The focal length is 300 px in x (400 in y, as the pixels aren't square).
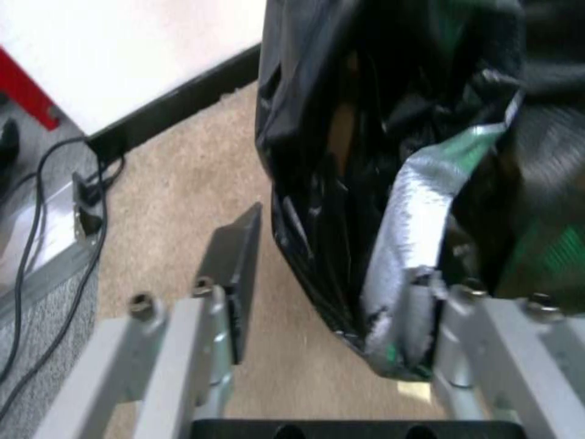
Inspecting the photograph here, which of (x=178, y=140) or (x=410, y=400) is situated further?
(x=178, y=140)

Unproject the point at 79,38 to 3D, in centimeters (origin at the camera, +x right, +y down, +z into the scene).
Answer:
(-31.7, -20.1, 43.2)

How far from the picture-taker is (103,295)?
452mm

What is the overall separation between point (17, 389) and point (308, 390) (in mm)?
427

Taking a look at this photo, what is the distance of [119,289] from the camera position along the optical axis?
44.9 centimetres

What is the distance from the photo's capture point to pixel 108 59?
1.517ft

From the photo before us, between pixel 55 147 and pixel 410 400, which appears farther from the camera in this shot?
pixel 55 147

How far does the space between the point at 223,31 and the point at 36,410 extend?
1.646 ft

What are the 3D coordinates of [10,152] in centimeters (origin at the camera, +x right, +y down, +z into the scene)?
(-59.9, -10.7, 61.6)

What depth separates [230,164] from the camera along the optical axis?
0.487 meters

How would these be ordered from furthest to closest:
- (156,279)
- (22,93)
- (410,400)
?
(22,93), (156,279), (410,400)

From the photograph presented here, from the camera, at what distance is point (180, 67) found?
1.645ft

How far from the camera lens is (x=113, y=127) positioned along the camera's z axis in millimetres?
535

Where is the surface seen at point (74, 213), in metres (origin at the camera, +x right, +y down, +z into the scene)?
(-0.360, -0.007, 0.481)

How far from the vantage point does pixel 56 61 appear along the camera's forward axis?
1.459ft

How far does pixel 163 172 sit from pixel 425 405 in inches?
18.64

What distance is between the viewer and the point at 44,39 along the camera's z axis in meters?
0.422

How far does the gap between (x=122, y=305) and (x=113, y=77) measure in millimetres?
279

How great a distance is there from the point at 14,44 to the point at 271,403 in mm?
516

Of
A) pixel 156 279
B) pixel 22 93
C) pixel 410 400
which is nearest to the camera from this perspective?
pixel 410 400

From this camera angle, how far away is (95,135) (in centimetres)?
53.8

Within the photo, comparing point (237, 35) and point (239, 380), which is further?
point (237, 35)
